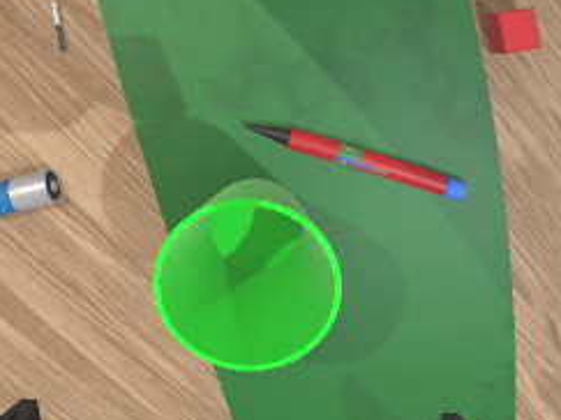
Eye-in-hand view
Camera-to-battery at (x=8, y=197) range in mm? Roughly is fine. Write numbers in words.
Three hundred five millimetres
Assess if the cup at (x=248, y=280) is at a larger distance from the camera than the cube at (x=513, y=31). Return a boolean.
True
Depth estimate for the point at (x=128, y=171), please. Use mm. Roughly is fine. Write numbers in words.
Three hundred twenty-three millimetres
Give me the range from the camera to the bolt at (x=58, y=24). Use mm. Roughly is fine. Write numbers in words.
Two hundred ninety-three millimetres
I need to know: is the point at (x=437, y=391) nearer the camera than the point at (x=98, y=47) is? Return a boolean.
False
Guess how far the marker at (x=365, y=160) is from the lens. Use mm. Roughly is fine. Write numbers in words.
Three hundred eight millimetres
